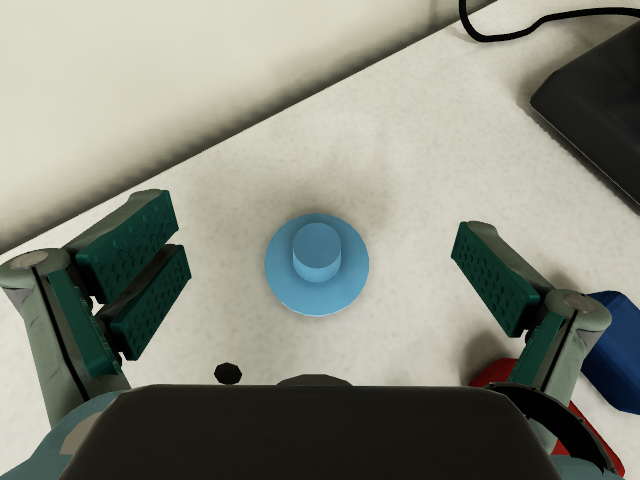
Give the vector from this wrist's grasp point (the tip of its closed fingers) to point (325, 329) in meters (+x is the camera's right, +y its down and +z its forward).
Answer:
(0.005, 0.065, 0.082)

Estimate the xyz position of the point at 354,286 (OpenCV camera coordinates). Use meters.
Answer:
(0.022, 0.029, 0.187)

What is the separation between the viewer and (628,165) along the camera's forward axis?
0.229 m

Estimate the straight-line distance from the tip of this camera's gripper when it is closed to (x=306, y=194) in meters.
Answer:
0.123

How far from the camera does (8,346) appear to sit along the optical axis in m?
0.208

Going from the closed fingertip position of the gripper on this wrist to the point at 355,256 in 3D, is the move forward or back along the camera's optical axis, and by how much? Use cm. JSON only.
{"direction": "forward", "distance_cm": 5.9}

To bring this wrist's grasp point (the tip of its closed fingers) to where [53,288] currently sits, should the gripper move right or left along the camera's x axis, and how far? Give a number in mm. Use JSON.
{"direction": "left", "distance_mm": 61}

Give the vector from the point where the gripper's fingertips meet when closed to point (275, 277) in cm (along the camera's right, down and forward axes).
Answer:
(-2.7, 2.5, 5.5)

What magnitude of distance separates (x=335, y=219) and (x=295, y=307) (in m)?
0.064

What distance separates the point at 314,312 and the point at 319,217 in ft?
0.206

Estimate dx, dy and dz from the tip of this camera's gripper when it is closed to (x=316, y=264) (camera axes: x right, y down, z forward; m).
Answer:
(-0.001, 0.014, 0.025)

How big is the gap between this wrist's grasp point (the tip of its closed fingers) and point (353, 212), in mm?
117

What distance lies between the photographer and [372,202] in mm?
248

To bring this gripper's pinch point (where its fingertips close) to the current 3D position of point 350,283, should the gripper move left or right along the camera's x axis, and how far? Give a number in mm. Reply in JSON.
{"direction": "right", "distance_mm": 20}

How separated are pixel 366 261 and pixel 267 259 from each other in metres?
0.064

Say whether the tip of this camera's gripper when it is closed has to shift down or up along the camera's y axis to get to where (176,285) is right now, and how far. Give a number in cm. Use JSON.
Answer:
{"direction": "down", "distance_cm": 2.1}

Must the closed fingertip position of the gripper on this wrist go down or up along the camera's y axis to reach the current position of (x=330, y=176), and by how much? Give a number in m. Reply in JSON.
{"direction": "up", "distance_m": 0.053}

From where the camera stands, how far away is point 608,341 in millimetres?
176

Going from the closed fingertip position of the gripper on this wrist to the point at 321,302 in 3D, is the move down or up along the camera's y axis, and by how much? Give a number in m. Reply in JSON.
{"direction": "down", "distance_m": 0.039}

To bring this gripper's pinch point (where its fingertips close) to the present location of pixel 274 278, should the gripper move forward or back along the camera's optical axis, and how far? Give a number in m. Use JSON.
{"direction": "forward", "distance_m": 0.055}
